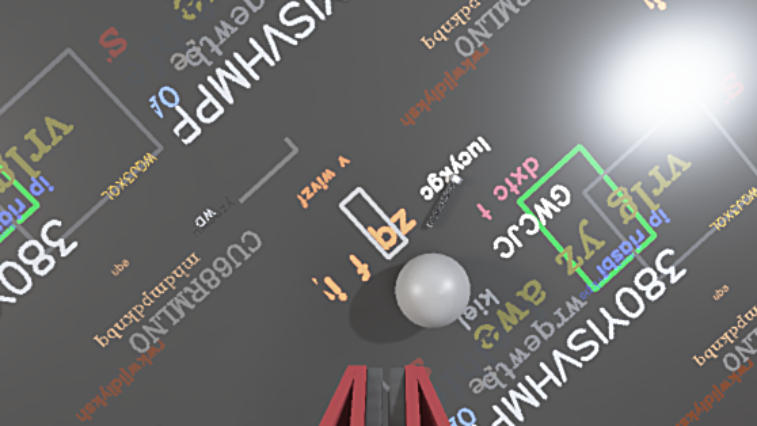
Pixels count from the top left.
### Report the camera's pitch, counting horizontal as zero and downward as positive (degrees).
roughly 87°

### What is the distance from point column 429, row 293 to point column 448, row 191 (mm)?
roughly 65 millimeters

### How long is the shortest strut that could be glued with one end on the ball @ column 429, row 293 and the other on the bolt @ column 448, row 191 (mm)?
roughly 17 millimeters

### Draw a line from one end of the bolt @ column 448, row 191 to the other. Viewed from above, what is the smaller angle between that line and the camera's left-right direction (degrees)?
roughly 61°

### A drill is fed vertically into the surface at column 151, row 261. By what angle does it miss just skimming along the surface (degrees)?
roughly 90°

